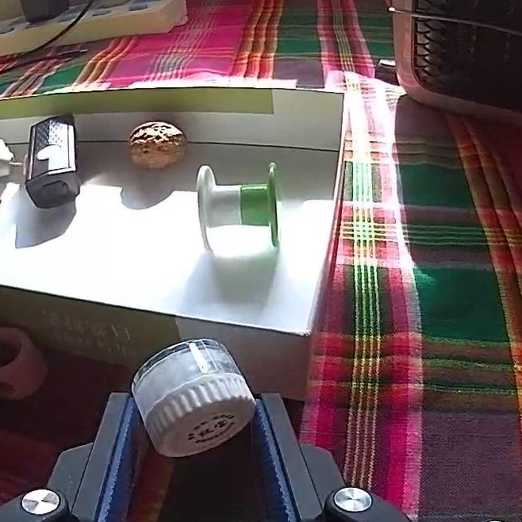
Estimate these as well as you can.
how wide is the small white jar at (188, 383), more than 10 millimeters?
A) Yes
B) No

A) Yes

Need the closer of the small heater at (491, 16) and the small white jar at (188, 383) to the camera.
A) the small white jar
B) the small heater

A) the small white jar

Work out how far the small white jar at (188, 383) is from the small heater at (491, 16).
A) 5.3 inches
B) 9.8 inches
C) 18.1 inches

B) 9.8 inches

